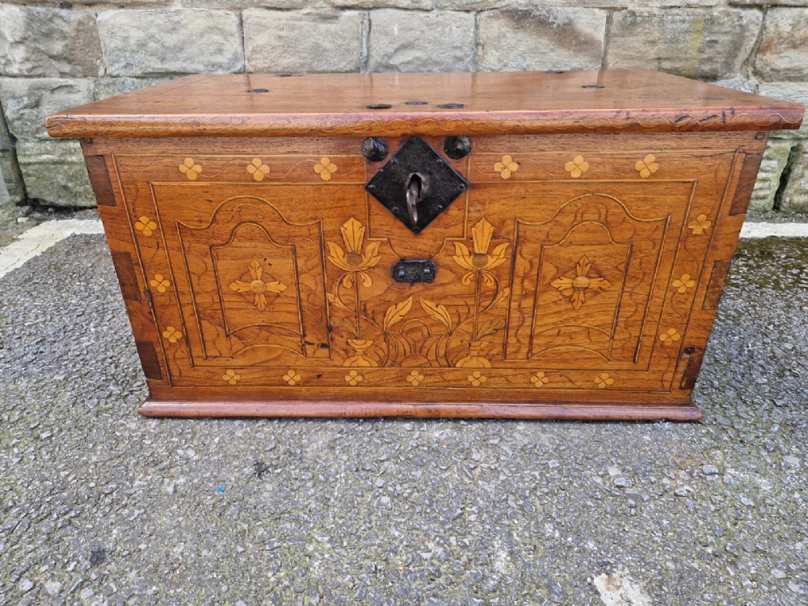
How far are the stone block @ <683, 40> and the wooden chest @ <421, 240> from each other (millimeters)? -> 1110 mm
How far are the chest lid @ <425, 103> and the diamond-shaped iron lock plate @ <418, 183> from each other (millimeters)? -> 140 mm
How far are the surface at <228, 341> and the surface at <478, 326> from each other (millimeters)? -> 416 mm
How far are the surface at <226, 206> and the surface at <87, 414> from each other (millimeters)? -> 466 mm
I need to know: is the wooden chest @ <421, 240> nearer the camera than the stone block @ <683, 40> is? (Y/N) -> Y
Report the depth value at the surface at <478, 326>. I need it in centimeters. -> 111.9 cm
